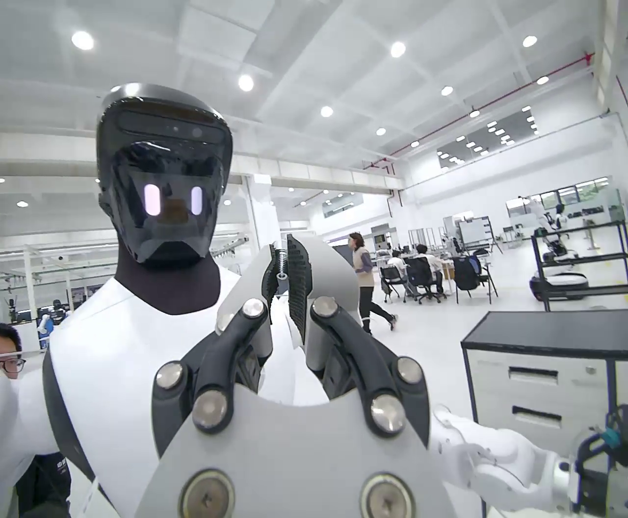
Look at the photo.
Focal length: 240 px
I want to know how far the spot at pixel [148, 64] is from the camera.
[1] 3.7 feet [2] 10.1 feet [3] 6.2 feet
2
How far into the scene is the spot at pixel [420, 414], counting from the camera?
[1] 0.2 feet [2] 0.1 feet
1
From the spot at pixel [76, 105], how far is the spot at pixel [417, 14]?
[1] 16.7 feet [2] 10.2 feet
1
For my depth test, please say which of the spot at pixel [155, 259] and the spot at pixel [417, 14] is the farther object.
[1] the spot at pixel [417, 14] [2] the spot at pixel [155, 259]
1
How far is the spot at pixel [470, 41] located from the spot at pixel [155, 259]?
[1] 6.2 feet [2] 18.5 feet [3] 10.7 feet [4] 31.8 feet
2
